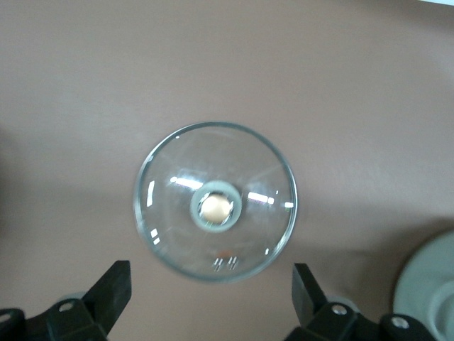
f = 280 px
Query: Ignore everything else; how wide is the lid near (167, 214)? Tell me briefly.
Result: To fit around the lid near (167, 214), the fingers should spread 9.5 inches.
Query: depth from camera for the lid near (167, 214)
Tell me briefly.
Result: Looking through the camera, the lid near (167, 214) is about 15.9 inches away.
